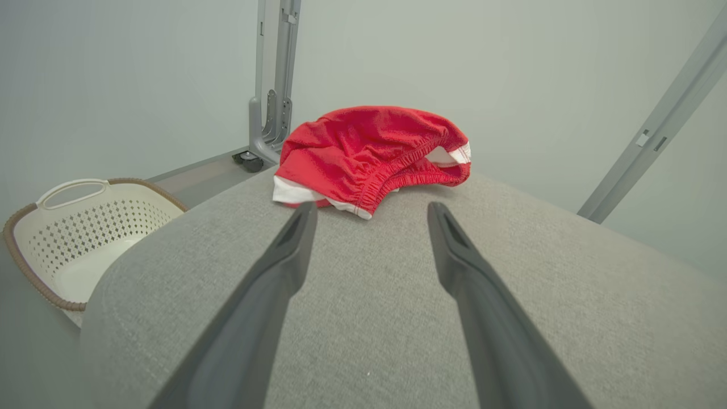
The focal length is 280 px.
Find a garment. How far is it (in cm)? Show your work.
Location: (369, 153)
Edge pixels: (280, 159), (470, 166)
Size in the image = √((470 - 280)² + (166 - 159)²) = 190 px
True size ≈ 24.1 cm
Distance = focal length · true size / size in the image = 280 · 24.1 / 190 = 35.5 cm
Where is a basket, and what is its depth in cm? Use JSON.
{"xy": [80, 238], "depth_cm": 59.9}
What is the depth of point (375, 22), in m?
0.753
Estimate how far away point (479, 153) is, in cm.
77.1
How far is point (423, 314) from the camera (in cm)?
23.1
